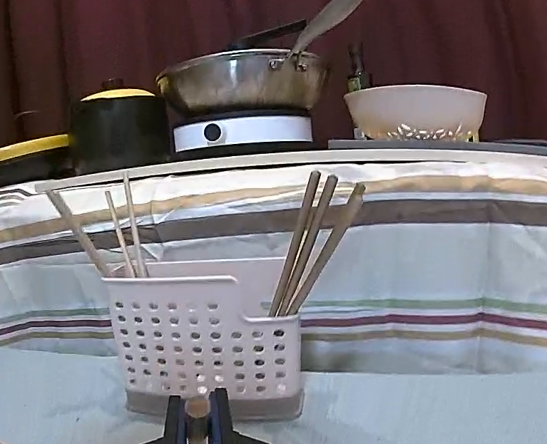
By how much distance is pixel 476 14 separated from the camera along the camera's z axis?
92.2 cm

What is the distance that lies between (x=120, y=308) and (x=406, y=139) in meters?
0.456

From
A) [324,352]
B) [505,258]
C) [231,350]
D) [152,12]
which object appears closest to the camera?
[231,350]

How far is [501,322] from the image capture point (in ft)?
1.659

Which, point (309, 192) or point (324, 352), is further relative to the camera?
point (324, 352)

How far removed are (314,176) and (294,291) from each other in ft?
0.353

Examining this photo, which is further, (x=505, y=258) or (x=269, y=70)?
(x=269, y=70)

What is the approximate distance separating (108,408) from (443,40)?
105.0 cm

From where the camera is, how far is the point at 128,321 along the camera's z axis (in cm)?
39.1

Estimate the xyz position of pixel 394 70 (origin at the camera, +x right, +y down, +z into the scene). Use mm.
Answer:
(303, -377, 1003)

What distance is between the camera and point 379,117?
2.035 feet

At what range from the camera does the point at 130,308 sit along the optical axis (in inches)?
15.20

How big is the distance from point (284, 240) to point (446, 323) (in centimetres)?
23.8

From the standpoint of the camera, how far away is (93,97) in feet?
2.582

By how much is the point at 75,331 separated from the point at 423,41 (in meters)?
1.004

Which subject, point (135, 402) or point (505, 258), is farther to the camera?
point (505, 258)

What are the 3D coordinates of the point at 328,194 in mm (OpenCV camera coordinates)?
(39, -20, 310)

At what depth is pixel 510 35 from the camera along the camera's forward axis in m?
0.901

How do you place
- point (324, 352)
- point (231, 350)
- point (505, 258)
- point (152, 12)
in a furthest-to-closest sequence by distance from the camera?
1. point (152, 12)
2. point (324, 352)
3. point (505, 258)
4. point (231, 350)

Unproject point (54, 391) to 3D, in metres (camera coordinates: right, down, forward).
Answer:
(-0.254, 0.195, 0.436)

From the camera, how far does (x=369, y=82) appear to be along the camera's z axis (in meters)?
0.917

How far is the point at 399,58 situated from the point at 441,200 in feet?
2.040

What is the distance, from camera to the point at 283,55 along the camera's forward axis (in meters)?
0.650
